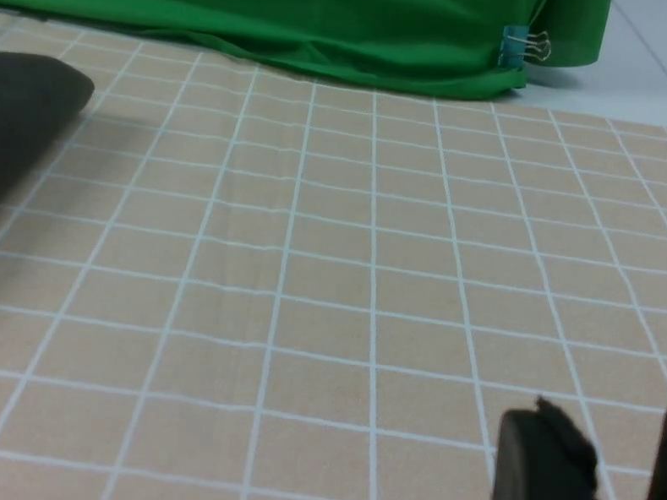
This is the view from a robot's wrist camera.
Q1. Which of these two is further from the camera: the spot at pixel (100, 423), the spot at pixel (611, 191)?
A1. spot at pixel (611, 191)

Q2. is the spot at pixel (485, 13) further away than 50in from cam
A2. No.

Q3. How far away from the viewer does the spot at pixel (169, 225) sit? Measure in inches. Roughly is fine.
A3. 16

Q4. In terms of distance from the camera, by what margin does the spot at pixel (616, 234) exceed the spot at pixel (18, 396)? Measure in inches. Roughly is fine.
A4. 8

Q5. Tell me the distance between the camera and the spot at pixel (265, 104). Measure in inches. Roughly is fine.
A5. 23

